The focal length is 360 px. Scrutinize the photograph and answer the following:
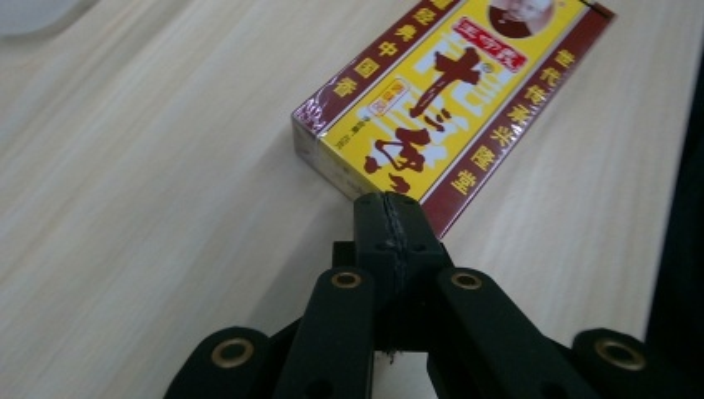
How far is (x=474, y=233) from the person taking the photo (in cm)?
13.0

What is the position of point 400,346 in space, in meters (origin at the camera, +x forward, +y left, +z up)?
(0.078, -0.011, -0.032)

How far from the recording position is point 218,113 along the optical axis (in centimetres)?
13.6

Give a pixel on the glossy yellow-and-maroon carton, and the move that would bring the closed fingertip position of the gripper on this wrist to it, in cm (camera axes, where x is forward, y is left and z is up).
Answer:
(449, 107), offset (0.5, -2.2, 3.7)

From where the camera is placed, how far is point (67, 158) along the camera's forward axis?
0.405ft

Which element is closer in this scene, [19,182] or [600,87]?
[19,182]

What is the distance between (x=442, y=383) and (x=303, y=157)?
87 mm

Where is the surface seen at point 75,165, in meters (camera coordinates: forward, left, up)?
(0.123, 0.095, 0.012)

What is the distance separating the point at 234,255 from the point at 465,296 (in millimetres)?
79

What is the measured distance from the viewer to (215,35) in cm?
14.7

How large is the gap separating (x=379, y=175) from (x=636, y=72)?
151mm

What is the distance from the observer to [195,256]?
0.117m

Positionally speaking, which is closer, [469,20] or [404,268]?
[404,268]

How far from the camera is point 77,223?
0.116 metres

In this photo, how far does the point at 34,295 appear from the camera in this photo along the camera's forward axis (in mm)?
108

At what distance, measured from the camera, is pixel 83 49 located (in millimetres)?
139

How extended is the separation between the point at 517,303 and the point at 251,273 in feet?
0.297

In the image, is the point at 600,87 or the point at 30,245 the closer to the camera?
the point at 30,245
